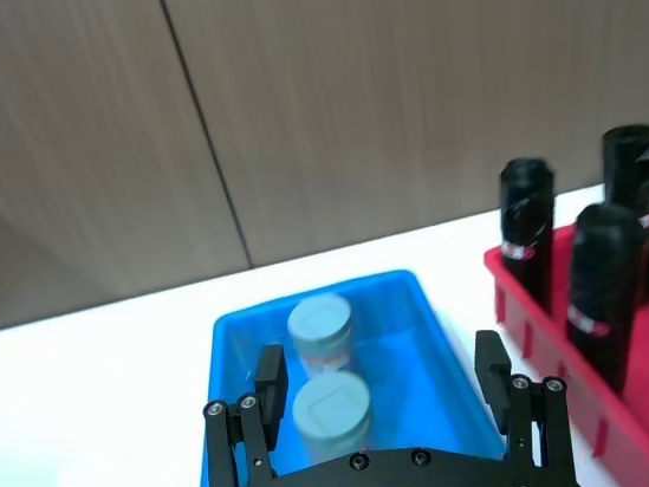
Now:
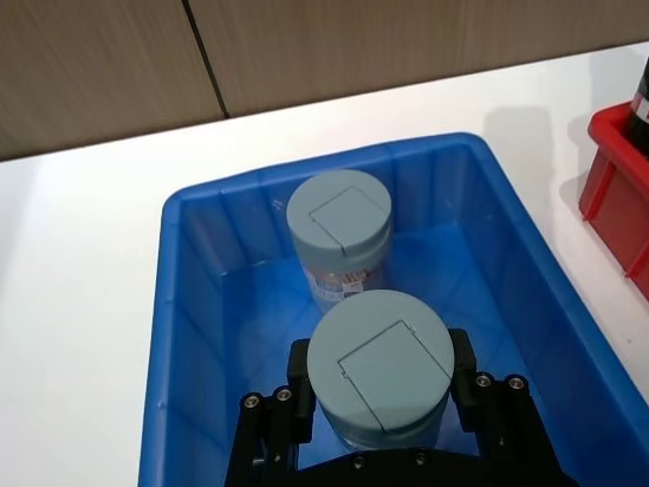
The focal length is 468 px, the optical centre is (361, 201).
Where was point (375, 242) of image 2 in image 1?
[340, 336]
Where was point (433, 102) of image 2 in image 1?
[399, 248]
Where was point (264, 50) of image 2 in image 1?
[278, 220]
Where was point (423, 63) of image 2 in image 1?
[391, 221]
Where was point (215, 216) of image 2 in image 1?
[245, 331]
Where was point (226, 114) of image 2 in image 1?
[251, 265]
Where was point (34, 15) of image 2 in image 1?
[133, 209]
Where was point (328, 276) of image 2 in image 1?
[313, 359]
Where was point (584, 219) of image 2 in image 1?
[498, 322]
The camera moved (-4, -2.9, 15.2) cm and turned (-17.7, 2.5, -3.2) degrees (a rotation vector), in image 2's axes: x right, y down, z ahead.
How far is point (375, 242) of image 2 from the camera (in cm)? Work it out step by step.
Same point in image 1: (340, 336)
Lens distortion: small
Without the rotation = (340, 336) rotated by (17.7, -2.5, 3.2) degrees = (317, 186)
Disparity in x = 317 - 375 = -58 px
Pixels from centre = 317 - 361 = -44 px
Depth = (focal length * move right - pixels from centre * move ahead) / disparity = (468 * (-4) - (-44) * 15.2) / (-58) = (-1872 - (-668.8)) / (-58) = -1203.2 / (-58) = 20.7 cm
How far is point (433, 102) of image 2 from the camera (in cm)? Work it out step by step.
Same point in image 1: (399, 248)
Lens distortion: small
Without the rotation = (399, 248) rotated by (17.7, -2.5, 3.2) degrees = (380, 103)
Disparity in x = 380 - 433 = -53 px
Pixels from centre = 380 - 361 = 19 px
Depth = (focal length * move right - pixels from centre * move ahead) / disparity = (468 * (-4) - 19 * 15.2) / (-53) = (-1872 - 288.8) / (-53) = -2160.8 / (-53) = 40.8 cm
